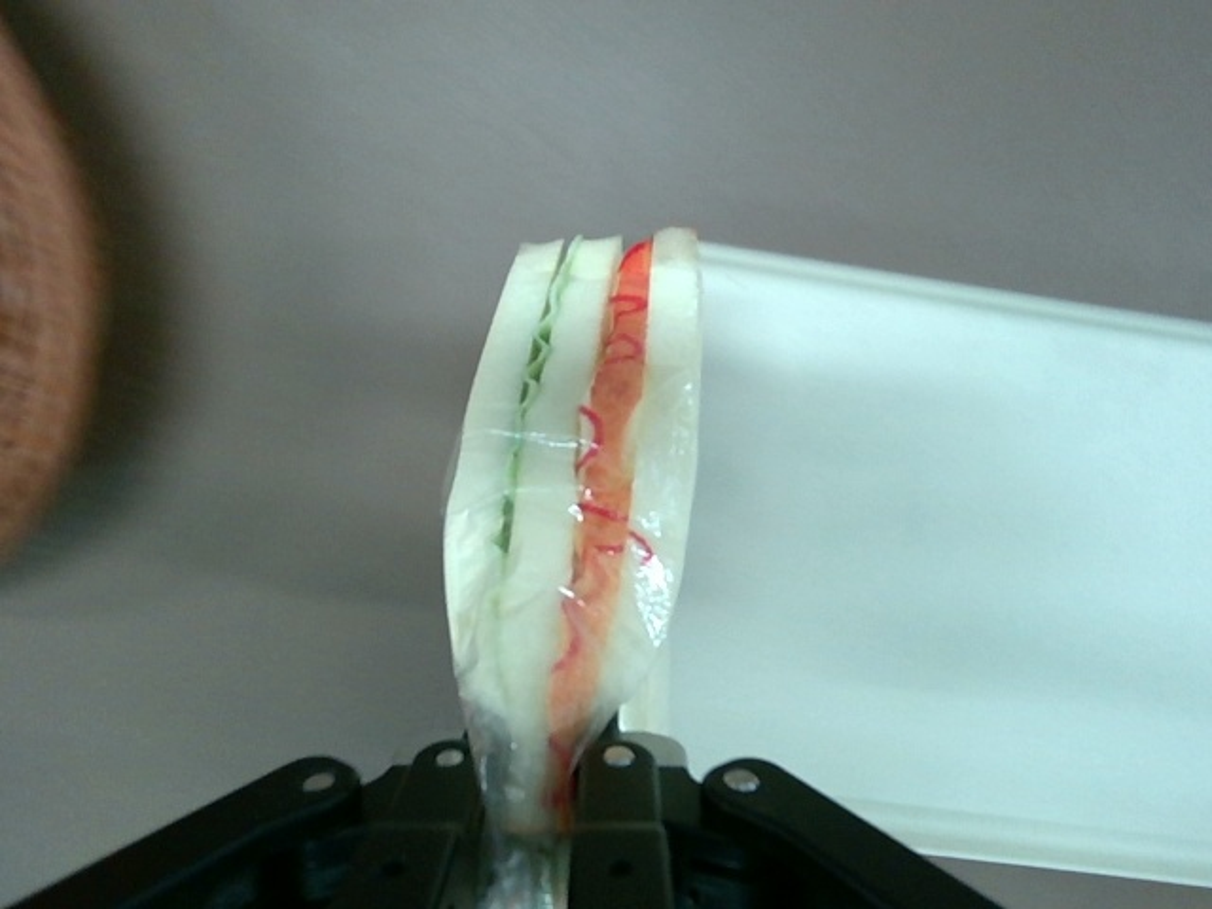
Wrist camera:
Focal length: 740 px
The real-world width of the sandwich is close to 47 millimetres.
